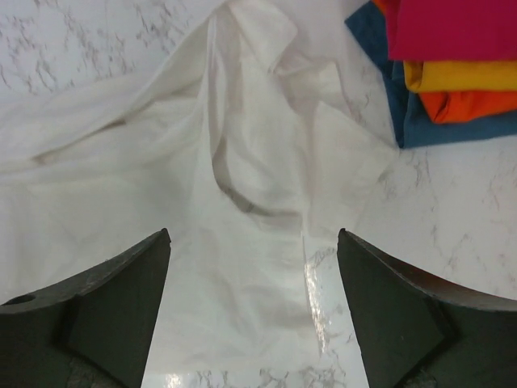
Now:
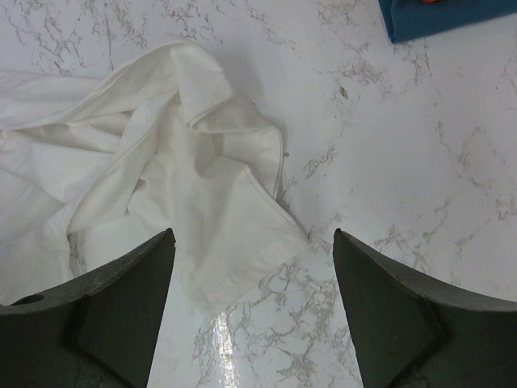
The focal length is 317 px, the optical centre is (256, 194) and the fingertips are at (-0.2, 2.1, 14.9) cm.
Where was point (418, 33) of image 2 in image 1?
[423, 144]
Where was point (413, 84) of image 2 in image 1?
[414, 188]
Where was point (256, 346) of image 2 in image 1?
out of view
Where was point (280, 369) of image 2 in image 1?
out of view
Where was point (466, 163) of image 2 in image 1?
[454, 267]
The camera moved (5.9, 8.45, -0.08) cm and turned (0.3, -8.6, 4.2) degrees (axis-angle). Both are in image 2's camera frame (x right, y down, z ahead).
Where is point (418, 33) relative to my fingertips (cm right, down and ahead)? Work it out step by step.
In image 1: (423, 144)
Lens distortion: small
Corrected for the turn = (423, 144) rotated by (-0.3, 8.6, -4.2) degrees = (485, 126)
Parallax in y = 126 - 33 = 93 px
Pixels from centre = 126 - 194 = -68 px
Depth = (focal length · move down - pixels from centre · move ahead) / parallax = (317 · 8.45 - (-68) · (-0.08)) / 93 = (2678.65 - 5.44) / 93 = 2673.21 / 93 = 28.7 cm
Right of the camera ≈ 14.8 cm
Down from the camera ≈ -14.8 cm
From the fingertips = (right, down, depth) - fingertips = (14.8, -14.8, 28.7) - (-0.2, 2.1, 14.9) = (15.0, -16.9, 13.8) cm
Between the fingers? no
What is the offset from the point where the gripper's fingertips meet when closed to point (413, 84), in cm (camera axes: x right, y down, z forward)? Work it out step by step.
In image 1: (414, 188)
Lens distortion: small
Corrected for the turn = (414, 188) rotated by (-0.3, 8.6, -4.2) degrees = (478, 175)
Parallax in y = 175 - 84 = 91 px
Pixels from centre = 175 - 194 = -19 px
Depth = (focal length · move down - pixels from centre · move ahead) / parallax = (317 · 8.45 - (-19) · (-0.08)) / 91 = (2678.65 - 1.52) / 91 = 2677.13 / 91 = 29.4 cm
Right of the camera ≈ 14.7 cm
Down from the camera ≈ -10.4 cm
From the fingertips = (right, down, depth) - fingertips = (14.7, -10.4, 29.4) - (-0.2, 2.1, 14.9) = (14.9, -12.5, 14.5) cm
Between the fingers? no
